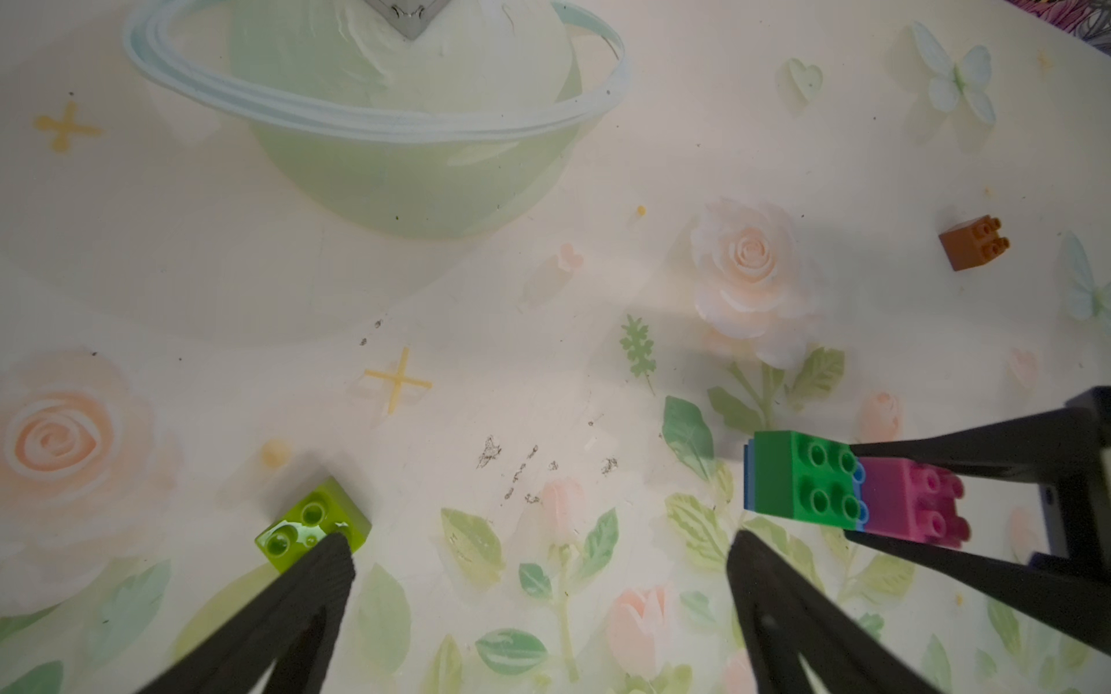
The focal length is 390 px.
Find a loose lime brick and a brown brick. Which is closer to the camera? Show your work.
Loose lime brick: pixel (313, 521), depth ≈ 16.8 cm
Brown brick: pixel (973, 241), depth ≈ 31.3 cm
Depths: 16.8 < 31.3
Closer: loose lime brick
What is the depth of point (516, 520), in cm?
21.0
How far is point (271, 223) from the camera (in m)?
0.201
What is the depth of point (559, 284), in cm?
23.7
